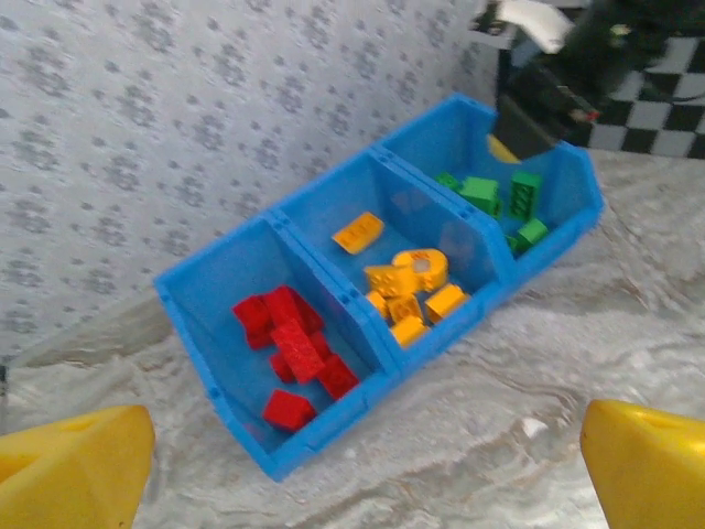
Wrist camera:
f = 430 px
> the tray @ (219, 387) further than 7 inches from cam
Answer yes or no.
Yes
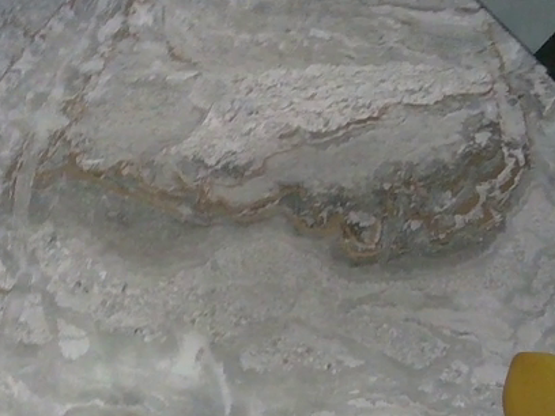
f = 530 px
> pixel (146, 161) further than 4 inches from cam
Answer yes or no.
Yes
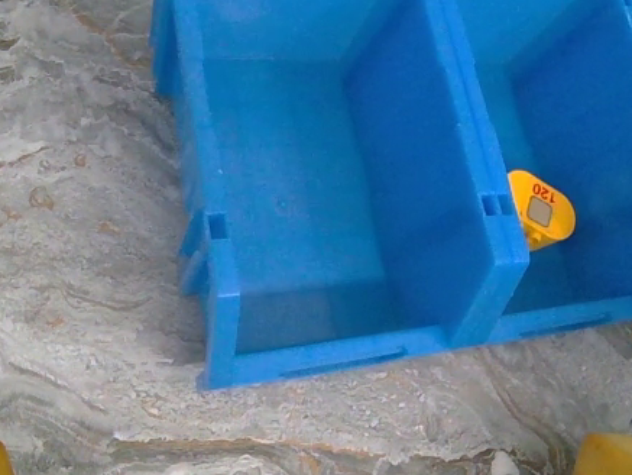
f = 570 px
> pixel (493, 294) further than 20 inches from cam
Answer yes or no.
No
